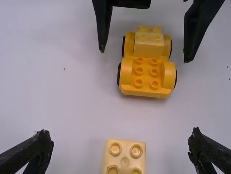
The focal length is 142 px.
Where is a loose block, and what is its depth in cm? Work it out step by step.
Position in the image: (125, 157)
Opposite edges: (104, 156), (146, 156)
Size in pixels = 146 - 104 = 42 px
Physical size: about 3.2 cm
Distance from the camera = focal length * physical size / size in pixels = 142 * 3.2 / 42 = 10.8 cm
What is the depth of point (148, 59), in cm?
16.4
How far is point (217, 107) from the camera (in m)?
0.15
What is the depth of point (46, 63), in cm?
19.0
